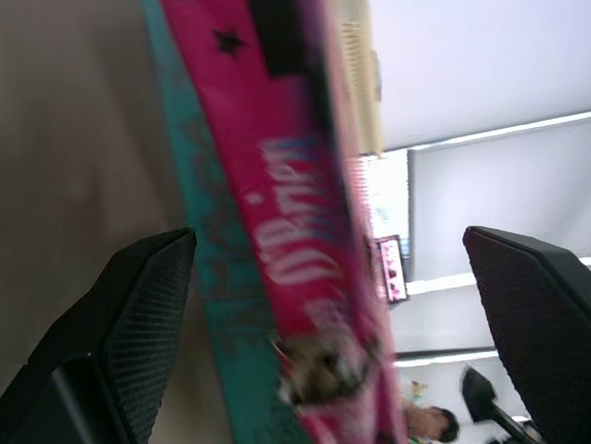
Q1. Looking at this photo, what's the depth of the point at (494, 281)? (in centimetres) Use a full sentence.
A1. The distance from the camera to the point at (494, 281) comes out to 9.1 cm.

Q2. What's the depth of the point at (247, 32) in this frame? (in centimetres) Use a full sentence.
A2. The point at (247, 32) appears at a camera distance of 7.7 cm.

Q3. Where along the depth axis is the point at (259, 246), counting from the camera? (in centimetres) Use a full sentence.
A3. Judging by eye, the point at (259, 246) is 10.0 cm from the camera.

Q4. What's the camera depth reading for the point at (115, 123)? (in centimetres) Tell me briefly.
A4. The depth of the point at (115, 123) is 10.3 cm.

Q5. what is distance between the point at (81, 176) and the point at (494, 281)
(in centimetres) Use a full sentence.
A5. A string stretched from the point at (81, 176) to the point at (494, 281) would measure 9.8 cm.

Q6. depth from camera for the point at (88, 175)
(in centimetres) Use a full sentence.
A6. Relative to the camera, the point at (88, 175) sits at a depth of 9.6 cm.

Q7. Need depth of the point at (545, 375) from the camera. (in centimetres) Tell me briefly.
A7. The point at (545, 375) is at a depth of 7.2 cm.

